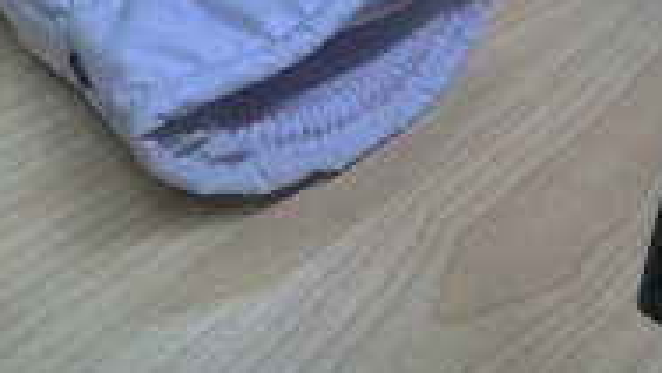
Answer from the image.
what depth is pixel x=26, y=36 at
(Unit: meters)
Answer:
0.182 m.
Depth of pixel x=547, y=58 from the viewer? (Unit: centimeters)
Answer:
23.4 cm.
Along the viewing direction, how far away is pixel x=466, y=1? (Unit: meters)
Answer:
0.206 m.
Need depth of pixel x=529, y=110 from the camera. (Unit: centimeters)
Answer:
21.4 cm.
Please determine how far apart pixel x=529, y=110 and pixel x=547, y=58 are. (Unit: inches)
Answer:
1.1 in.
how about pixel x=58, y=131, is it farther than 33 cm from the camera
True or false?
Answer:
False.
